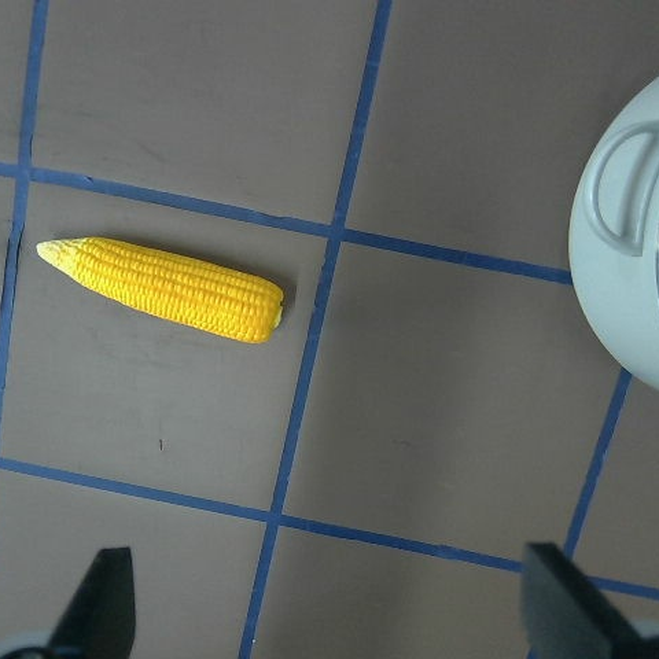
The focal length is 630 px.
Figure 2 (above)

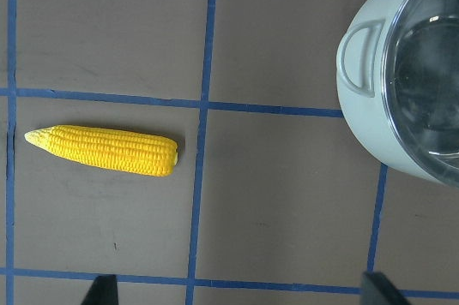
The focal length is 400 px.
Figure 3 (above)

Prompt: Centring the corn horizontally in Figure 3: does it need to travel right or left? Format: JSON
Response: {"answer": "right"}

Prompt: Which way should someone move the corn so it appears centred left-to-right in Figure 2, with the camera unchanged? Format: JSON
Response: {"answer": "right"}

